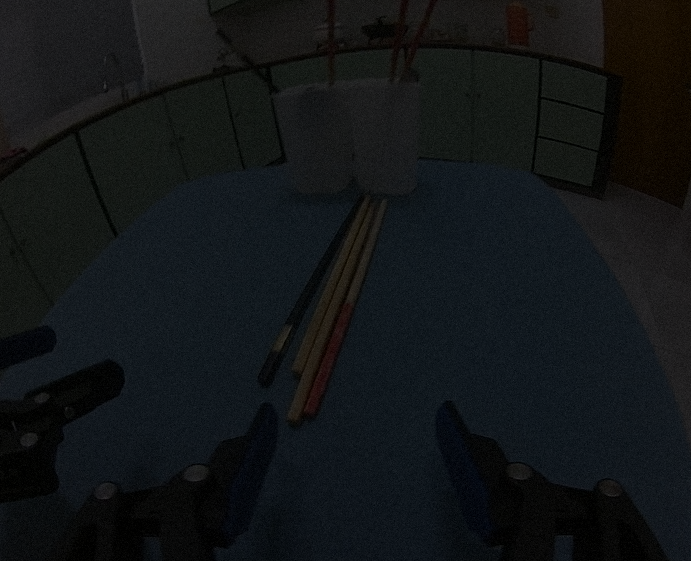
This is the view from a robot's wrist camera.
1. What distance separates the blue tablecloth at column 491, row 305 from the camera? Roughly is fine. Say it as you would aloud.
nineteen centimetres
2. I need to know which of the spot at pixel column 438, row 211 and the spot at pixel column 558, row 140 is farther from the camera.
the spot at pixel column 558, row 140
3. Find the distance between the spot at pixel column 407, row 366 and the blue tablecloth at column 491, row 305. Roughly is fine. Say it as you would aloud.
seven centimetres
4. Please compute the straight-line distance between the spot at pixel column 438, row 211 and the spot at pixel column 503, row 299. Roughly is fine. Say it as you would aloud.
thirteen centimetres
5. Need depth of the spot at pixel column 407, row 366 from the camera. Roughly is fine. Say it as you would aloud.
sixteen centimetres
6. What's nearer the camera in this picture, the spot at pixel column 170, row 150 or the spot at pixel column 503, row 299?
the spot at pixel column 503, row 299
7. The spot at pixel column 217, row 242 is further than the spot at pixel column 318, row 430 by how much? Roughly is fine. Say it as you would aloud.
sixteen centimetres
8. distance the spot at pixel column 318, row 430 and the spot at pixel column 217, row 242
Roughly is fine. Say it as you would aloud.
twenty-three centimetres
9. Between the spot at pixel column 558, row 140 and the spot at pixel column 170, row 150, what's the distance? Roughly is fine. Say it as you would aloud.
two hundred centimetres
